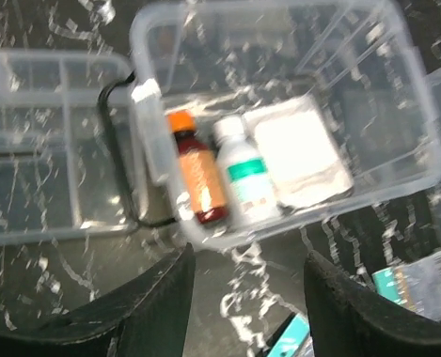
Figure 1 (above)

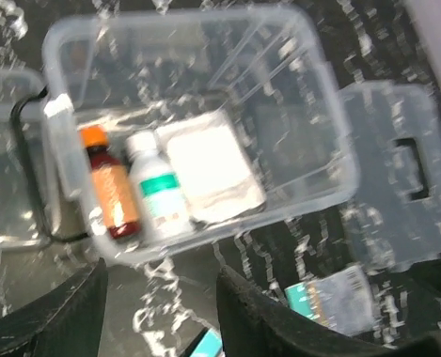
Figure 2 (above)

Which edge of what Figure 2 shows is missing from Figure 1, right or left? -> right
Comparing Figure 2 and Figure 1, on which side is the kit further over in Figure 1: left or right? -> right
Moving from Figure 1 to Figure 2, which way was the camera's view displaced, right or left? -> right
